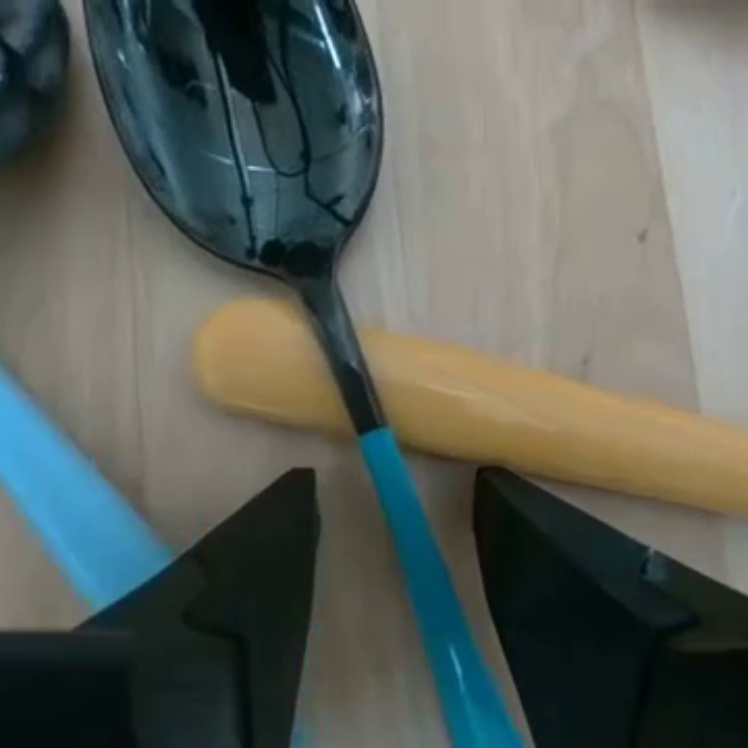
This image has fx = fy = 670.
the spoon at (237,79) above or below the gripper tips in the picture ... above
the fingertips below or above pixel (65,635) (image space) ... above
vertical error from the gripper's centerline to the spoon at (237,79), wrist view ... up: 6 centimetres
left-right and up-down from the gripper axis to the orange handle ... right: 1 centimetre, then up: 2 centimetres
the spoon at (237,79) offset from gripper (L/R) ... left: 2 centimetres
